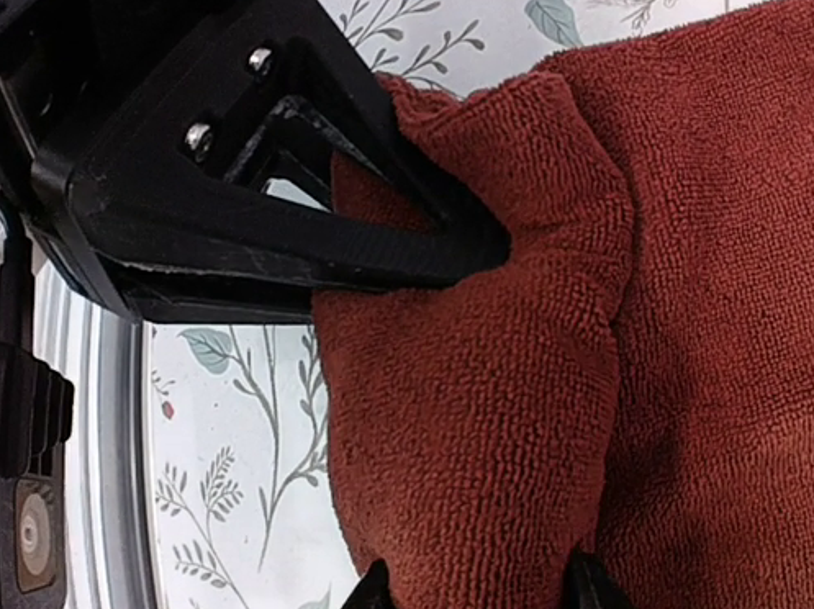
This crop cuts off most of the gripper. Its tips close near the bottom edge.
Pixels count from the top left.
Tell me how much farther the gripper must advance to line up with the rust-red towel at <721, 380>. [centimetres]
2.1 centimetres along the approach axis.

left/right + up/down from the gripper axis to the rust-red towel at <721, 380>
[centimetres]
It's 4.6 centimetres to the right and 3.0 centimetres up.

